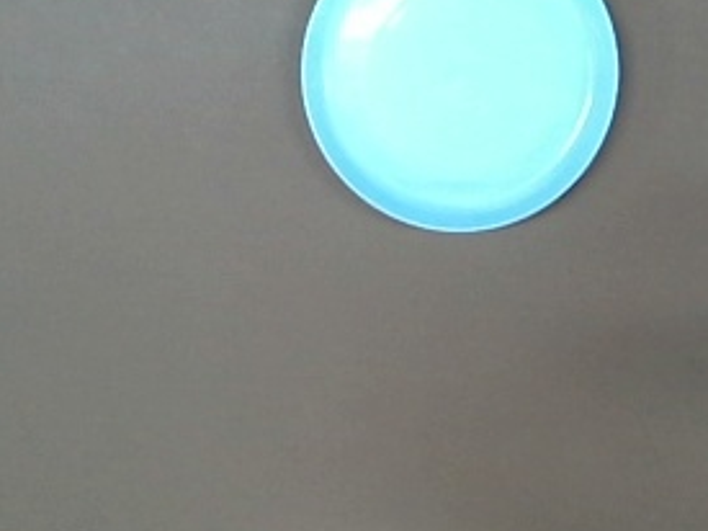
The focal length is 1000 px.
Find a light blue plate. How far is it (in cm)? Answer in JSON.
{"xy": [462, 55], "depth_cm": 59.4}
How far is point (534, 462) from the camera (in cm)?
63.2
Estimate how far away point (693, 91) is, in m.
0.596
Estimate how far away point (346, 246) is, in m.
0.618
